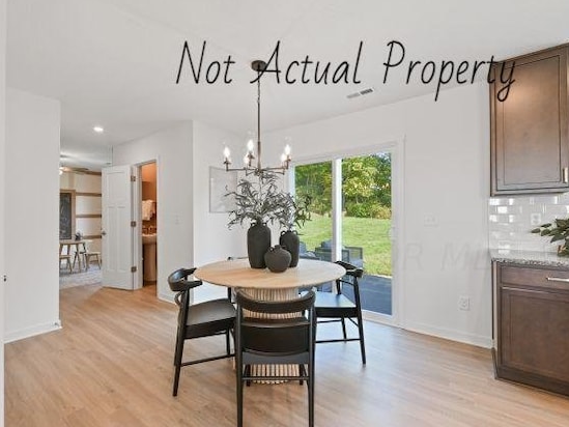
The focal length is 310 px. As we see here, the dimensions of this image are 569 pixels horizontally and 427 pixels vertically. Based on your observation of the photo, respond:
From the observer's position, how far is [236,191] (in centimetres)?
462

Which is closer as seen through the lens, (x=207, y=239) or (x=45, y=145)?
(x=45, y=145)

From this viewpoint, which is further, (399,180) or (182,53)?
(399,180)

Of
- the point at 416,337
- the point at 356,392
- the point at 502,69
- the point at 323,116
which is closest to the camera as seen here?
the point at 356,392

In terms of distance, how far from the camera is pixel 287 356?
1.72 meters

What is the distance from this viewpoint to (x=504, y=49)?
238cm

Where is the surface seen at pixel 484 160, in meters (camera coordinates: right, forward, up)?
(1.78, 2.84, 0.47)

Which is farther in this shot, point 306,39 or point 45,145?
point 45,145

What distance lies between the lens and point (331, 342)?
272cm

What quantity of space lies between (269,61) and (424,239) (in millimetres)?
2222

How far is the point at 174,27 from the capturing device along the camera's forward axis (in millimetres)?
2040

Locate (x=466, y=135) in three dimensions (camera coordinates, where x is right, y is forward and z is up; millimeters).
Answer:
(1675, 2938, 720)

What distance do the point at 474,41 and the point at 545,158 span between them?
3.30 feet

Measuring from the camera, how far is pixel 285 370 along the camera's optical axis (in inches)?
89.5

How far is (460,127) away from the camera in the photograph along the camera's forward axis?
117 inches

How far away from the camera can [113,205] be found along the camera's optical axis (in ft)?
16.5

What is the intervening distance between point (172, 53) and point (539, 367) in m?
3.40

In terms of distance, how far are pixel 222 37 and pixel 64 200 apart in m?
7.13

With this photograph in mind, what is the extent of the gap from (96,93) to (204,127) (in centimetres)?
132

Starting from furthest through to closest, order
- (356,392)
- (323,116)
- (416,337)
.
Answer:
(323,116) → (416,337) → (356,392)

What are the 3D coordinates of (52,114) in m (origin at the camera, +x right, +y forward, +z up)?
(-2.41, 3.16, 1.03)

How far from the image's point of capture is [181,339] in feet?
6.66

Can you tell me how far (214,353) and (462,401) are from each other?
1.85m
